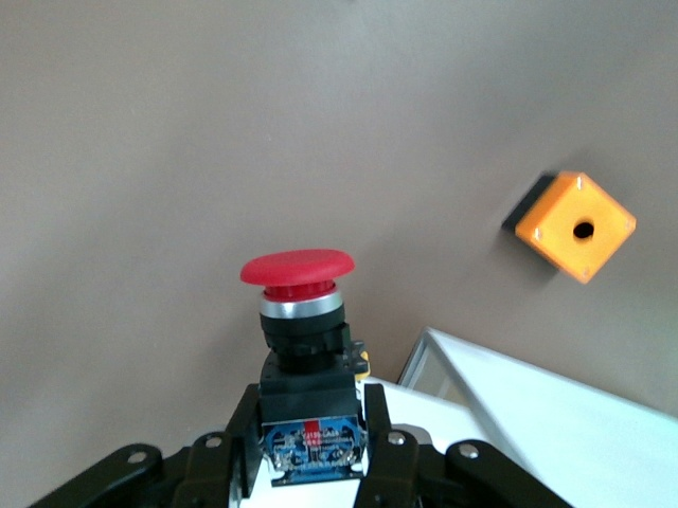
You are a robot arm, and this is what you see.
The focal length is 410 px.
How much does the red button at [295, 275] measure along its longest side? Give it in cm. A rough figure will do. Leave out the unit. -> 4
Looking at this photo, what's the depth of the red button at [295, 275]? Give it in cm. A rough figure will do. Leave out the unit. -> 14
